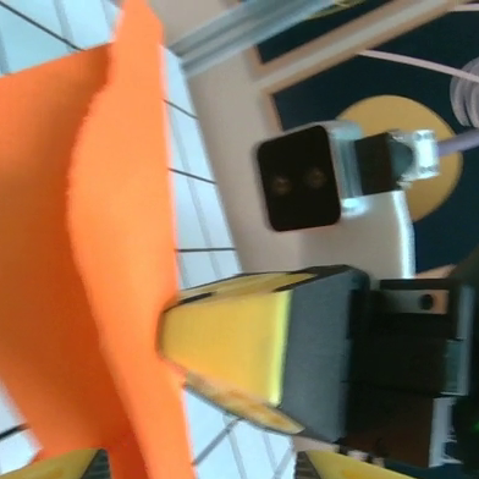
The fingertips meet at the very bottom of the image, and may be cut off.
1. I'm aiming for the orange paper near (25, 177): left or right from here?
left
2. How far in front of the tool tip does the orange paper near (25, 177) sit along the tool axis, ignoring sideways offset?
about 60 millimetres
